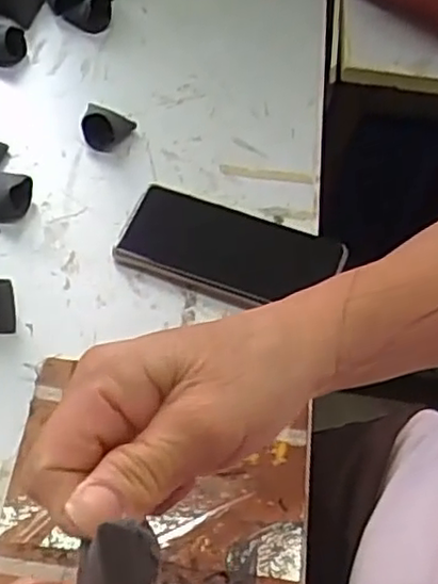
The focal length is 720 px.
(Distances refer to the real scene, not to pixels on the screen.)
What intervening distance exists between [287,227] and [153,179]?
0.371ft

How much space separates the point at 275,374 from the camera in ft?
0.78

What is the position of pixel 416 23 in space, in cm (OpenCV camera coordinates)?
(17.9, -24.4, 67.5)

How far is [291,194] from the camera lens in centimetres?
57.7

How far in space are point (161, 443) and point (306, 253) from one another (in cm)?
35.1

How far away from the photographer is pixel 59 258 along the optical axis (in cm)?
52.9

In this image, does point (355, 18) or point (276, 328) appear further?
point (355, 18)

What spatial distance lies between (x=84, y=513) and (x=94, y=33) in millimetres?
549

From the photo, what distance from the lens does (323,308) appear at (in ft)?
0.87

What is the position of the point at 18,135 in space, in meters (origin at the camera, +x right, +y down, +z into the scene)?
(-0.165, -0.128, 0.587)

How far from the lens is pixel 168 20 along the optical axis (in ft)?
2.31

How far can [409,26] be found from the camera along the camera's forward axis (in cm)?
67.8

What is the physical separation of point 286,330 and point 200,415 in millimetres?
46

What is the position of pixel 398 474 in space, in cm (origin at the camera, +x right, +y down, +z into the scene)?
(11.7, 12.0, 47.4)

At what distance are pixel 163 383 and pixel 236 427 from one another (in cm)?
2.7

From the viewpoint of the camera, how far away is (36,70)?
25.05 inches

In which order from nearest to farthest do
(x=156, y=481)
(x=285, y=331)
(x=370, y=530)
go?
1. (x=156, y=481)
2. (x=285, y=331)
3. (x=370, y=530)

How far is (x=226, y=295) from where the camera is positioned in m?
0.52

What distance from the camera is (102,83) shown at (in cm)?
62.7

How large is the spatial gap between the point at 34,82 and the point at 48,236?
16.7cm

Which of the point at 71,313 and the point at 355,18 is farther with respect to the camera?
the point at 355,18

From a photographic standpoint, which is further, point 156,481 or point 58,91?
point 58,91

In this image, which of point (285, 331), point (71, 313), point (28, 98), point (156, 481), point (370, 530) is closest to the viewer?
point (156, 481)
